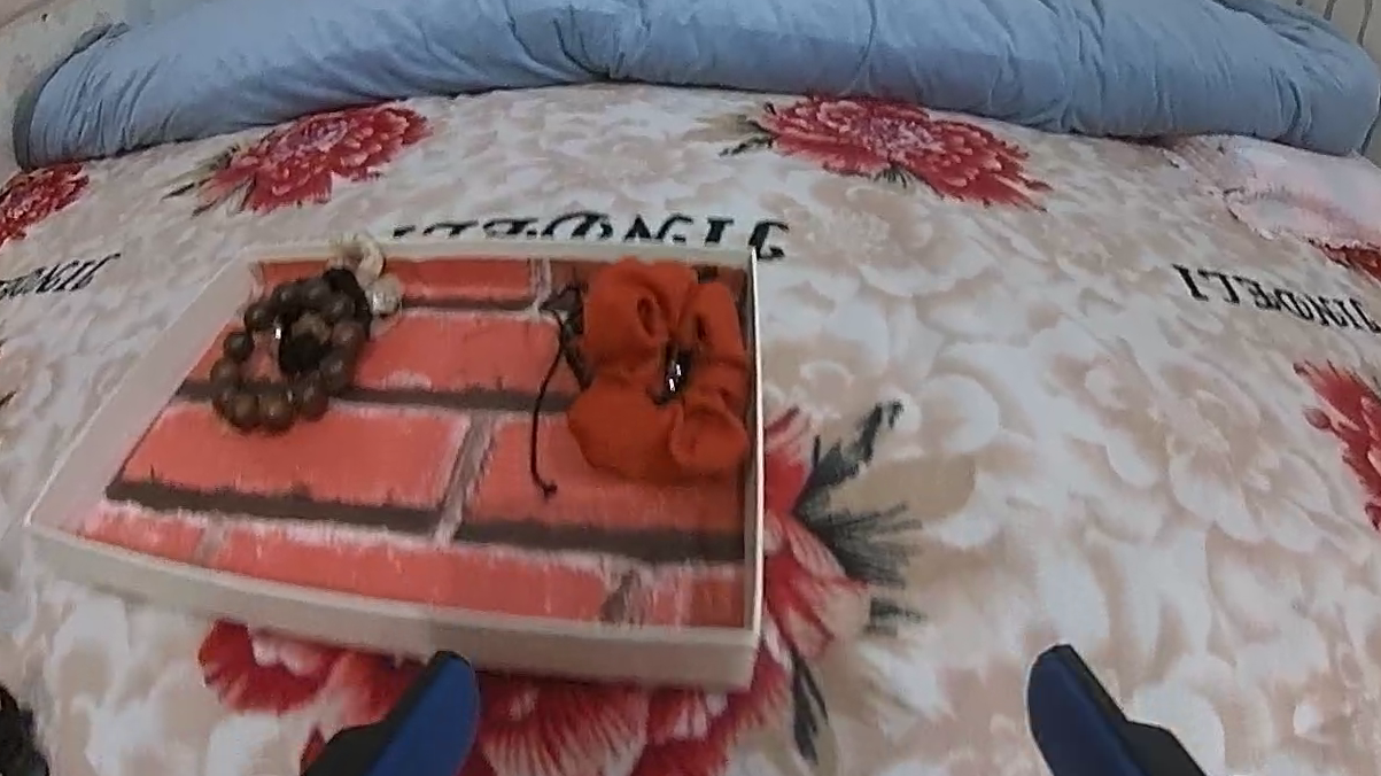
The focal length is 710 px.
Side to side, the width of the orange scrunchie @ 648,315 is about three inches.
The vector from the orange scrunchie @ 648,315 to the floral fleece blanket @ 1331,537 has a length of fourteen inches.
